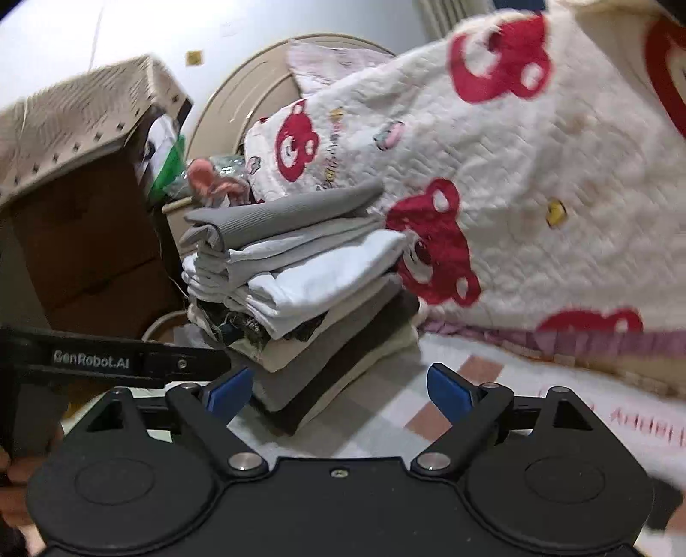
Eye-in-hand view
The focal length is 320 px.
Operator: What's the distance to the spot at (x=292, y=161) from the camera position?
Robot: 837 mm
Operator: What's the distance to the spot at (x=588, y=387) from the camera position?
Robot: 367 mm
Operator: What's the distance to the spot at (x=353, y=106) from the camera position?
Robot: 629 mm
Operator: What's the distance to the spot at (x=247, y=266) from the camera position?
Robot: 353 mm
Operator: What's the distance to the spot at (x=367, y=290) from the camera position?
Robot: 488 mm
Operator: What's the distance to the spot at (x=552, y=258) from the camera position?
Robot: 406 mm
